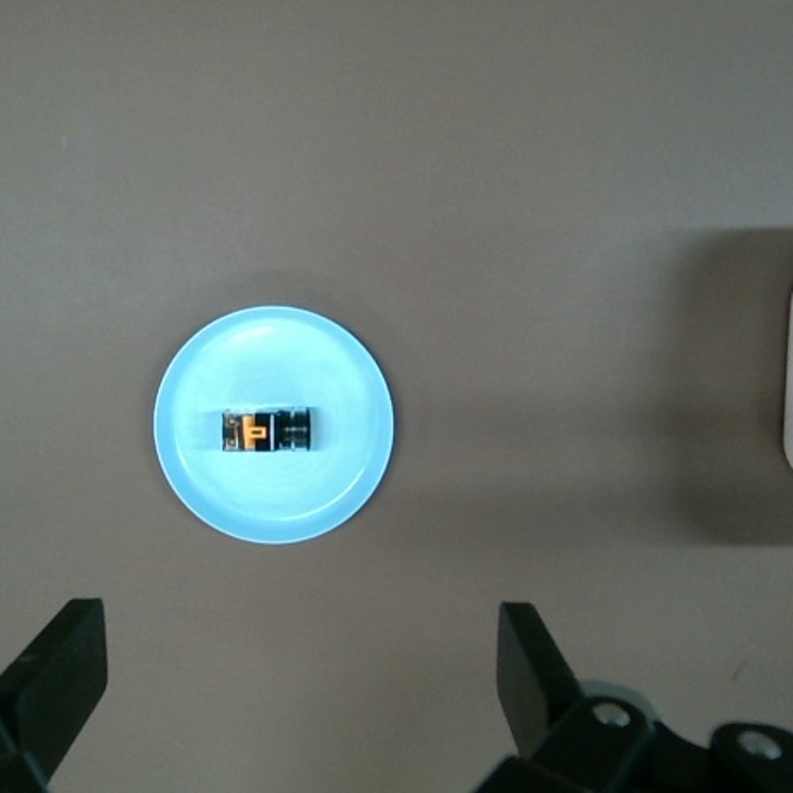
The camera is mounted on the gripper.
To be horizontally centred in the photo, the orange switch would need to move right.
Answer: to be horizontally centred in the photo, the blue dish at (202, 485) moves right.
